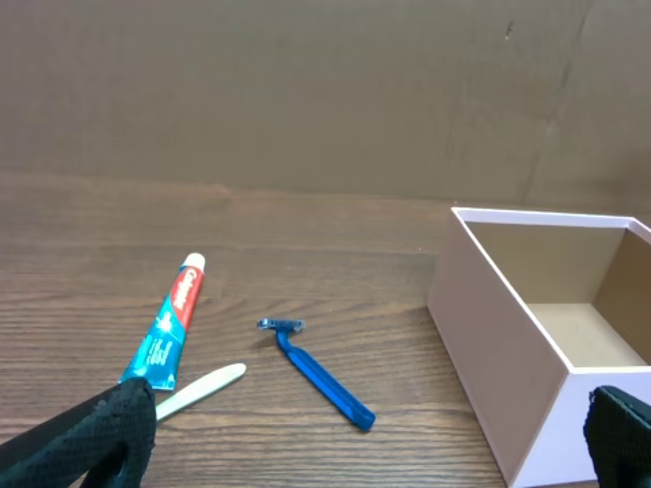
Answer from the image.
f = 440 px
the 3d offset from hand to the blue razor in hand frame 8 millimetres to the left, 156 millimetres down, 138 millimetres forward
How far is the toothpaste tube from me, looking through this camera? 295 millimetres
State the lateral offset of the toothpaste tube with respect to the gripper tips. 149 millimetres to the left
